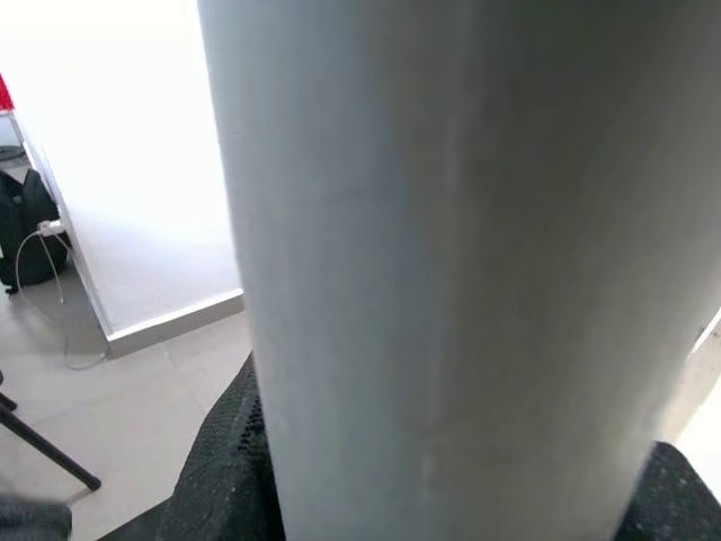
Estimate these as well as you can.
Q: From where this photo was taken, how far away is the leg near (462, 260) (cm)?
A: That's 4.9 cm.
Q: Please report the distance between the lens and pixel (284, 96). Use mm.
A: I'd estimate 47 mm.
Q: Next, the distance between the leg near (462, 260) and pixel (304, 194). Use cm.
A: They're about 1.9 cm apart.
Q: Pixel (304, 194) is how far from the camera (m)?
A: Estimated at 0.050 m.
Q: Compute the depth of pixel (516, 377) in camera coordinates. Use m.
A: 0.054 m.
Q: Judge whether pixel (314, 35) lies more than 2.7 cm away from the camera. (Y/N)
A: Y
